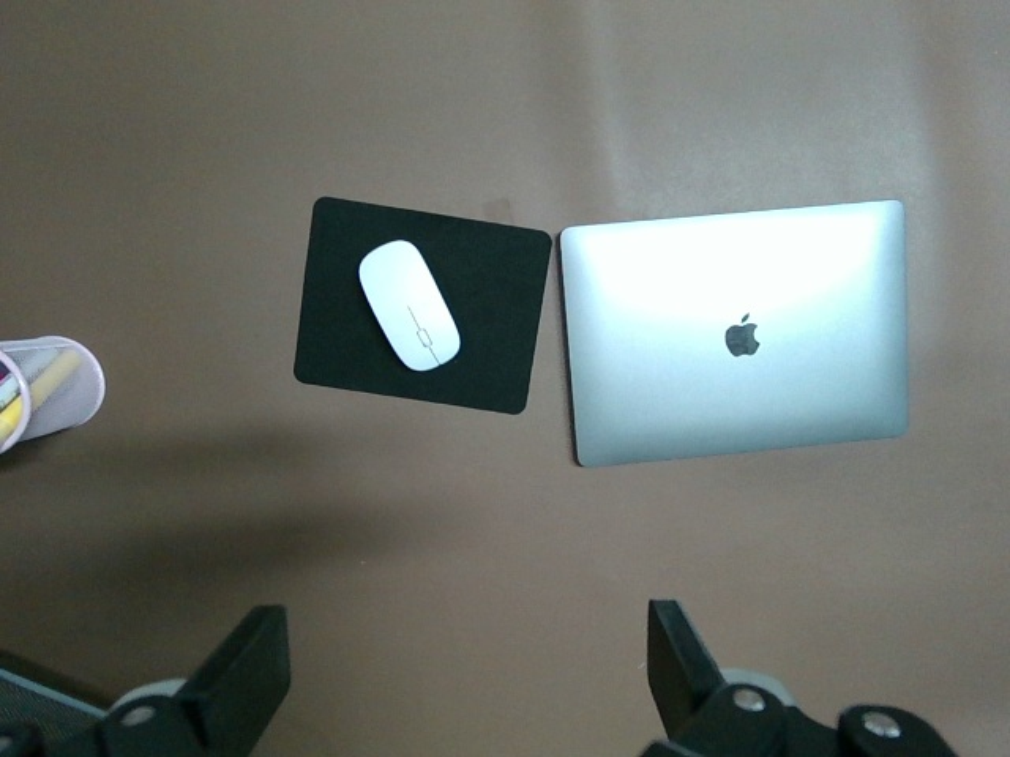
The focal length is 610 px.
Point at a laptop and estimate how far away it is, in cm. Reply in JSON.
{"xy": [737, 331], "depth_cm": 53.5}
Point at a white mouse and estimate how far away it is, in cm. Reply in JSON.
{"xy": [401, 290], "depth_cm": 50.6}
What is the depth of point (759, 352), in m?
0.537
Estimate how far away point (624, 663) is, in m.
0.575
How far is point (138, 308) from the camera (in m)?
0.523
